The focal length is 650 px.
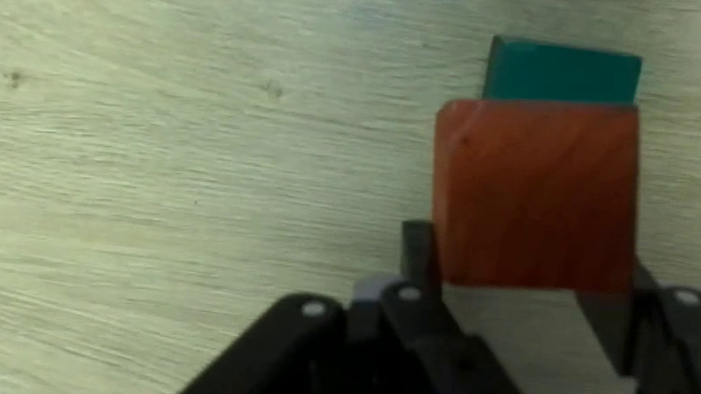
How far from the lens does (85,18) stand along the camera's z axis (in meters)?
0.303

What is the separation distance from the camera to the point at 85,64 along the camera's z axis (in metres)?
0.309

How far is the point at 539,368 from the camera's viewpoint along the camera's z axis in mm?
312

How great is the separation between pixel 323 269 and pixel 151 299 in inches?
3.61

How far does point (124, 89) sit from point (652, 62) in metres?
0.237

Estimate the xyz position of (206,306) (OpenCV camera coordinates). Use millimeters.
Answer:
(-73, 56, 331)

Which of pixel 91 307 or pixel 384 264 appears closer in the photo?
pixel 384 264

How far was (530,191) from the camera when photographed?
0.444 ft

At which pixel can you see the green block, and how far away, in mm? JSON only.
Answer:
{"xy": [563, 72], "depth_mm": 231}

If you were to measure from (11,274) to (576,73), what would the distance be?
294mm

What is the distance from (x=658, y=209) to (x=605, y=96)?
0.272 feet

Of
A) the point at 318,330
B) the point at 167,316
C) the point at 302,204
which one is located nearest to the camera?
the point at 318,330

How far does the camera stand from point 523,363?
313 millimetres

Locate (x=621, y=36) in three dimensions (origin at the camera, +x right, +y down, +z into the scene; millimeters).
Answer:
(114, -68, 269)

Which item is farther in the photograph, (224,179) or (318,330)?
(224,179)

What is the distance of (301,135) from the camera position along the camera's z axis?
0.988 feet

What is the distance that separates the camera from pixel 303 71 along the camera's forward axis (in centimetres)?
29.4

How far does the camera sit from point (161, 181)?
0.317 metres
